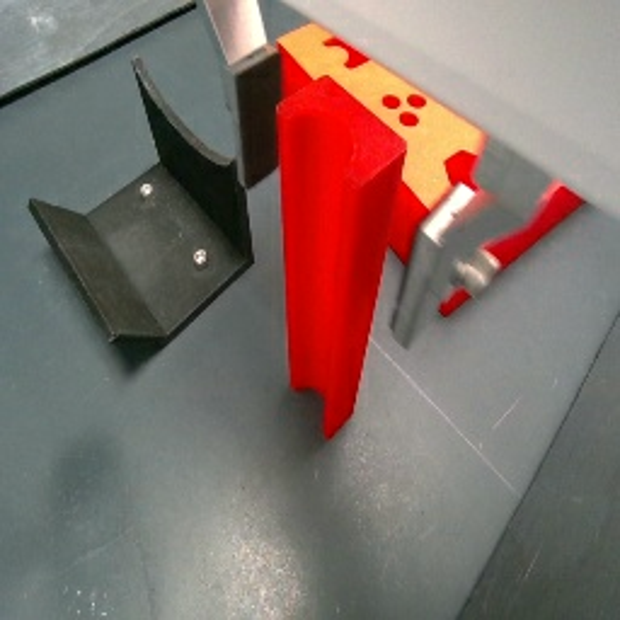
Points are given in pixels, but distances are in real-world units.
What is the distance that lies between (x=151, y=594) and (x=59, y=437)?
0.095 meters

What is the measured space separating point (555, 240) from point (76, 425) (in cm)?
36.2

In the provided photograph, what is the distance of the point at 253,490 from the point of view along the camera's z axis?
0.713 feet

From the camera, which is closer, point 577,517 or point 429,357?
point 577,517

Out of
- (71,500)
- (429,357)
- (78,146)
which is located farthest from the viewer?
(78,146)

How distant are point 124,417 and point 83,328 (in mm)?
65

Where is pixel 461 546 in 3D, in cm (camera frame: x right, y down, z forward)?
(8.6, 9.5, 20.4)

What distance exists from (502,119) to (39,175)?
1.258 feet

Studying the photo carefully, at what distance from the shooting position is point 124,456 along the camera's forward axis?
22.5 centimetres

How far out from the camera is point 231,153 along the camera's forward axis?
34.4cm

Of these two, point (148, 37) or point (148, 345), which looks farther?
point (148, 37)

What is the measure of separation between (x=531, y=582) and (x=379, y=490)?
78 millimetres

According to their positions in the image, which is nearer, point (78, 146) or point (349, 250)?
point (349, 250)

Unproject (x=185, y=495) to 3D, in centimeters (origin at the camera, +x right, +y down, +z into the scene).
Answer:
(-6.7, 7.9, 21.6)

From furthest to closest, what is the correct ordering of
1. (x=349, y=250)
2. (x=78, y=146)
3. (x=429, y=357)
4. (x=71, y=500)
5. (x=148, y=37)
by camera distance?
(x=148, y=37)
(x=78, y=146)
(x=429, y=357)
(x=71, y=500)
(x=349, y=250)

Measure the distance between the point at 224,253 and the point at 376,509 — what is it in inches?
6.71

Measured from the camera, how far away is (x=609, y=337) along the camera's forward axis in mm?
250

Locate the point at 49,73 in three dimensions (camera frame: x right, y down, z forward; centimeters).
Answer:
(-26.2, -18.5, 38.8)

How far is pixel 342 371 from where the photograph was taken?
18.0 cm

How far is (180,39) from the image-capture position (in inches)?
16.96

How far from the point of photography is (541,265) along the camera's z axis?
28.9cm

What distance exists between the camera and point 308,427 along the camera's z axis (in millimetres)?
234

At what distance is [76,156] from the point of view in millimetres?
342
